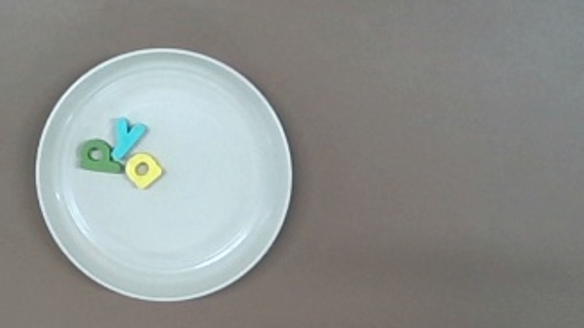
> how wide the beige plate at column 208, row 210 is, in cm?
About 20.0 centimetres
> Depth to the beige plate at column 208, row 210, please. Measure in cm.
About 56.7 centimetres
